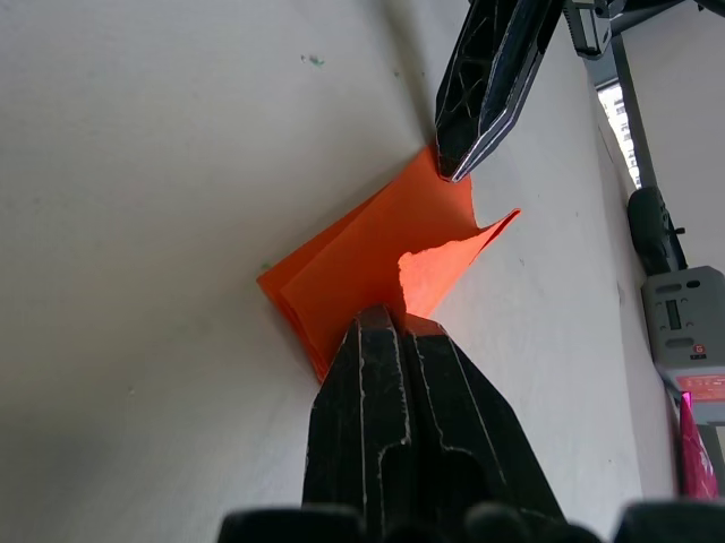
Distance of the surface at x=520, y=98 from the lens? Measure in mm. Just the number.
155
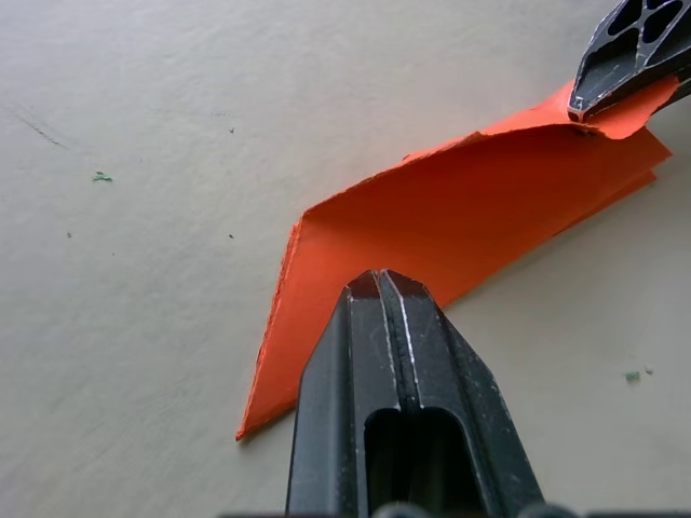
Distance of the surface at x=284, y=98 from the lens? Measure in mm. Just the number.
128
